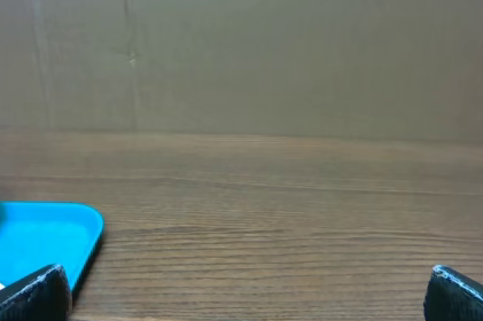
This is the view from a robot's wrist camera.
TCP lateral offset to the turquoise tray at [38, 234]:
0.216 m left
the turquoise tray distance from lens:
0.382 m
